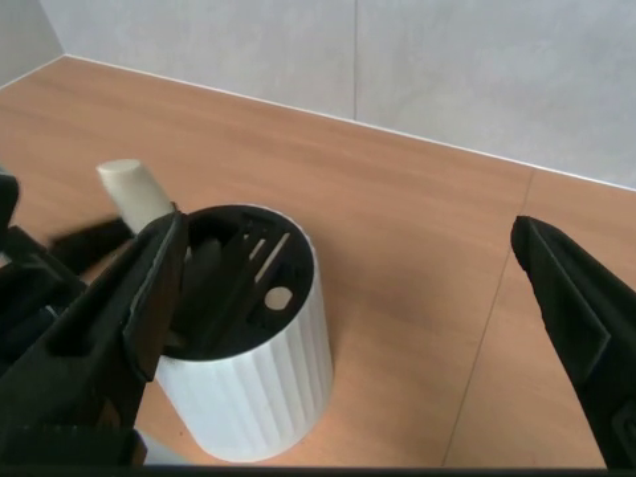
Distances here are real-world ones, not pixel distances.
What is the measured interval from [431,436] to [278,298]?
247 mm

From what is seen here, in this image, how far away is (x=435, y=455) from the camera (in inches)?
16.71

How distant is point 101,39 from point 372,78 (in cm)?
66.5

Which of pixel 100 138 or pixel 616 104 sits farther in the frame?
pixel 100 138

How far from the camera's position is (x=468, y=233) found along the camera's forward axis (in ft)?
2.007

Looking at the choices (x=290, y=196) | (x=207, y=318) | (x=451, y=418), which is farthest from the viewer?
(x=290, y=196)

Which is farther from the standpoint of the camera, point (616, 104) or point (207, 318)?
point (616, 104)

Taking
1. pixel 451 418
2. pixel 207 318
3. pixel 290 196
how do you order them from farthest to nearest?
pixel 290 196 → pixel 451 418 → pixel 207 318

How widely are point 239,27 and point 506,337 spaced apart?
0.660 m

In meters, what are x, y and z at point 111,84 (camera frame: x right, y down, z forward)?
(-0.464, -0.348, 0.972)

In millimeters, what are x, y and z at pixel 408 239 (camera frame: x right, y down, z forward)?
(130, 1, 623)

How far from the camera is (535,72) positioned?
56.7 centimetres

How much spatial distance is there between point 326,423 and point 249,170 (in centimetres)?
44.6

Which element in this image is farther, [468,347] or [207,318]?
[468,347]

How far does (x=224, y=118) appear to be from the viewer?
33.01 inches

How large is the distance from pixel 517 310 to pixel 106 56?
3.374ft

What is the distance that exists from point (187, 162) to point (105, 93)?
0.349m

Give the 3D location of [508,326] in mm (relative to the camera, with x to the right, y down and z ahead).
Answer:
(228, 106, 516)

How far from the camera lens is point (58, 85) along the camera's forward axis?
3.212ft

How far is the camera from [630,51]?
1.636 ft

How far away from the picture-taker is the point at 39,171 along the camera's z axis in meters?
0.797

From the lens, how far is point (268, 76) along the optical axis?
805 millimetres

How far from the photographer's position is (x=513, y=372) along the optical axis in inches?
18.77
